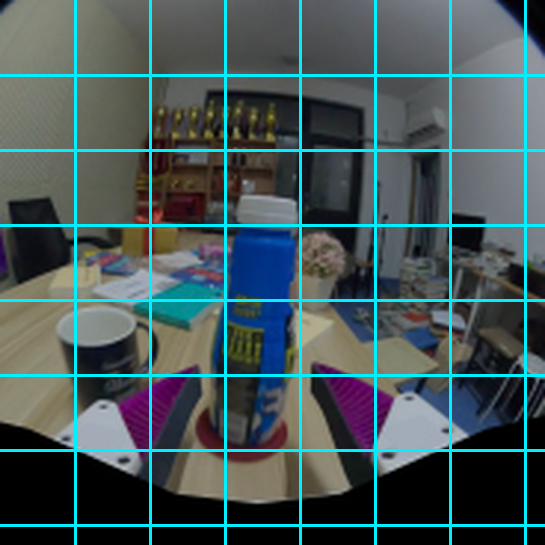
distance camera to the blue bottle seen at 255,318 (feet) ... 0.4
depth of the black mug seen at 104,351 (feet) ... 0.5
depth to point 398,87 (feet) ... 9.4
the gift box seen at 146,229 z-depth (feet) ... 2.6
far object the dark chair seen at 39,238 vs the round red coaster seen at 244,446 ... dark chair
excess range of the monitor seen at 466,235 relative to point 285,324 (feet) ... 6.4
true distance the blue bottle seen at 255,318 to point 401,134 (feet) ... 15.1
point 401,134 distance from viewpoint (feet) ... 11.4
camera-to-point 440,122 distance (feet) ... 7.7
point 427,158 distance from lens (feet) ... 10.4
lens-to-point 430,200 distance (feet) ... 10.6
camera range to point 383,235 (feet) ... 11.7
